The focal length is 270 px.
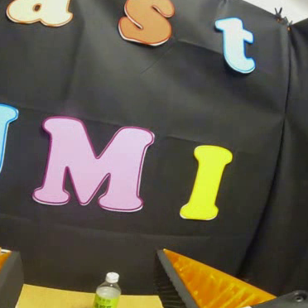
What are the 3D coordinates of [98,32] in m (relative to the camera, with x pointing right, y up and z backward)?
(-0.159, 0.444, -0.773)

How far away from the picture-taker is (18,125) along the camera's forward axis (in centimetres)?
71.5

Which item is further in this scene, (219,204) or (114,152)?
(219,204)

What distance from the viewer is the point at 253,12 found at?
973 millimetres

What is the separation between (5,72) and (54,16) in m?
0.270

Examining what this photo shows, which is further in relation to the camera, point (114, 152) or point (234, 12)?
point (234, 12)

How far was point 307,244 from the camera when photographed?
34.22 inches

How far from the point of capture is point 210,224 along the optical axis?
930 mm

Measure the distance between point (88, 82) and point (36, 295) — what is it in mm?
754

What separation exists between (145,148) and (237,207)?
0.442m

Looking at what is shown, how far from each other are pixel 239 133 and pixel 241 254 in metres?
0.543

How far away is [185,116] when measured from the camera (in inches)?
34.55

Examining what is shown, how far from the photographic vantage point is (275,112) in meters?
1.005

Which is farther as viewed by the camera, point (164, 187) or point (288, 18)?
point (288, 18)

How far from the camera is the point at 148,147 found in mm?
841

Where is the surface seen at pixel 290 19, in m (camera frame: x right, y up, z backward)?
(0.731, 0.735, -1.074)

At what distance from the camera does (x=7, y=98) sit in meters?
0.699
